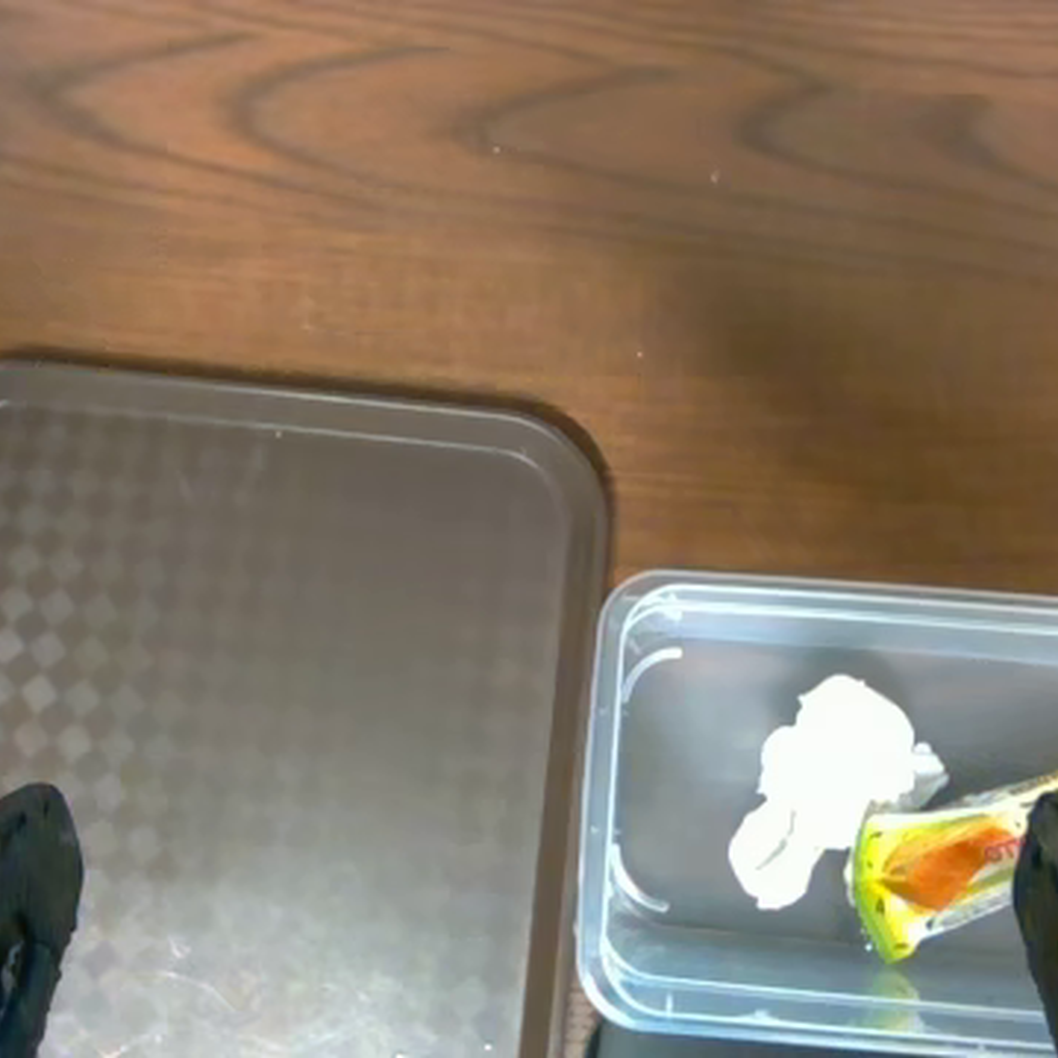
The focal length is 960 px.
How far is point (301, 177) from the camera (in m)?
0.440
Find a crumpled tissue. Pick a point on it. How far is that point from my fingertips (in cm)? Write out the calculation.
Where the fingertips would meet: pixel (532, 875), depth ~ 9.5 cm
Crumpled tissue: pixel (824, 780), depth ~ 35.1 cm
Forward = object depth - fingertip depth = 35.1 - 9.5 = 25.6 cm
Right of the fingertips ~ 10.7 cm
Down from the fingertips ~ 5.9 cm
Distance = sqrt(forward**2 + right**2 + down**2) = sqrt(25.6**2 + 10.7**2 + 5.9**2) = 28.4 cm
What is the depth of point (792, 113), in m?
0.449
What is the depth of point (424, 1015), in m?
0.361
